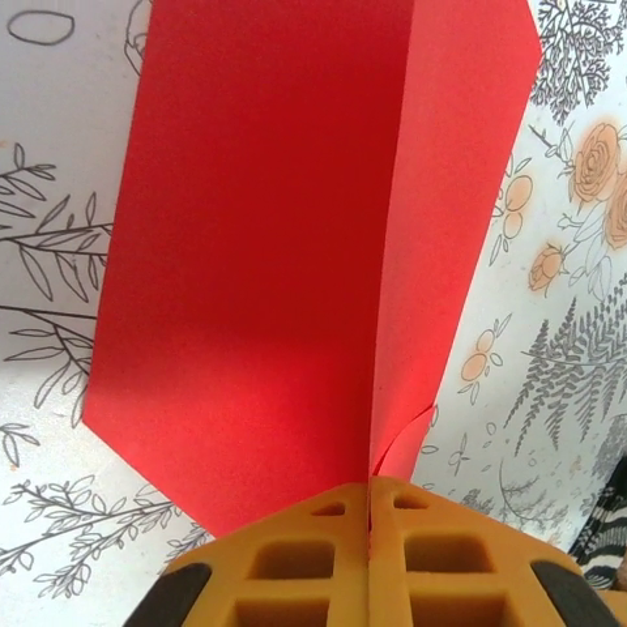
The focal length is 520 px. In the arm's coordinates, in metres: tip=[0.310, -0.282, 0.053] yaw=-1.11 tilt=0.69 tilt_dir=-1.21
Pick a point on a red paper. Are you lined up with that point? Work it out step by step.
Red paper: pixel (231, 382)
Going straight down, the gripper lands at: (270, 410)
Gap right in the picture ≈ -0.007 m
Gap up in the picture ≈ 0.010 m
Picture right, in the arm's axes = (cos(yaw), sin(yaw)) = (cos(-1.11), sin(-1.11)) = (0.445, -0.896)
Picture up, in the arm's axes = (-sin(yaw), cos(yaw)) = (0.896, 0.445)
Move = gap right × picture right + gap up × picture up = -0.007 × (0.445, -0.896) + 0.010 × (0.896, 0.445) = (0.006, 0.011) m
Goal = tip + move = (0.310, -0.282) + (0.006, 0.011) = (0.316, -0.271) m
Distance to move = √(0.006² + 0.011²) = 0.013 m
Lined up (within 0.02 m)? 0.013 < 0.02, so yes
